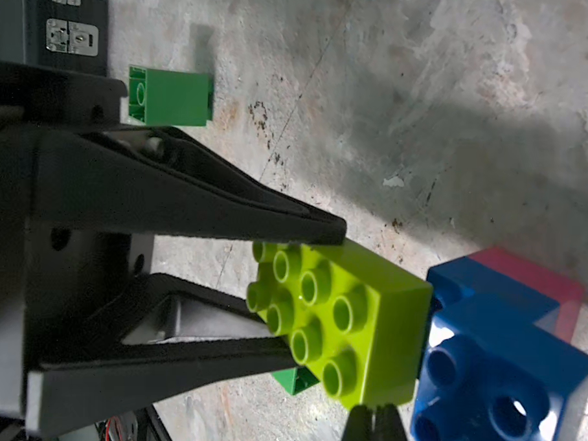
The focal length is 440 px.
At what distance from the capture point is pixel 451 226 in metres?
0.157

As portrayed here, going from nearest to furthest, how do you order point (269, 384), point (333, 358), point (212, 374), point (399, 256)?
point (333, 358) < point (212, 374) < point (399, 256) < point (269, 384)

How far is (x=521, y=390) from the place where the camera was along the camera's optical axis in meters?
0.083

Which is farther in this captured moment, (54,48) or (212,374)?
(54,48)

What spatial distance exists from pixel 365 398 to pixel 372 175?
0.328 feet

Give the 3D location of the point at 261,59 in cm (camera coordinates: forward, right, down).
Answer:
(24.6, -1.7, -8.6)

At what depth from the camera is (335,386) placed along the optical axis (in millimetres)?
115

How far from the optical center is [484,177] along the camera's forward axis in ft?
0.474

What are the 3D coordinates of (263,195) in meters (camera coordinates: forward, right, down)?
(0.134, -0.008, -0.008)

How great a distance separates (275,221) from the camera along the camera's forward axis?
0.400ft

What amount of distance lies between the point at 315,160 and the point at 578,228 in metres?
0.125

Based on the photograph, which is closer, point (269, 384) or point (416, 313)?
point (416, 313)

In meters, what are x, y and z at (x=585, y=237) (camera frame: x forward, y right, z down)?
(0.120, 0.088, 0.005)

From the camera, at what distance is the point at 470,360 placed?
9.1cm

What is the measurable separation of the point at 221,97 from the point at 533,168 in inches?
8.09

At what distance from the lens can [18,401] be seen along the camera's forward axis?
0.127m

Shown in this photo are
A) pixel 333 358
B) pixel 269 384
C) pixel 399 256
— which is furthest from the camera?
pixel 269 384

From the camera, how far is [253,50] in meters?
0.253

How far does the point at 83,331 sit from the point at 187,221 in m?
0.049

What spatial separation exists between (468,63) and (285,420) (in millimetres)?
200

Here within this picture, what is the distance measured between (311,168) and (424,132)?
71mm

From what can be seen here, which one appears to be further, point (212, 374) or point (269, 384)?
point (269, 384)

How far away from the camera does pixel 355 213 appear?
0.647 feet
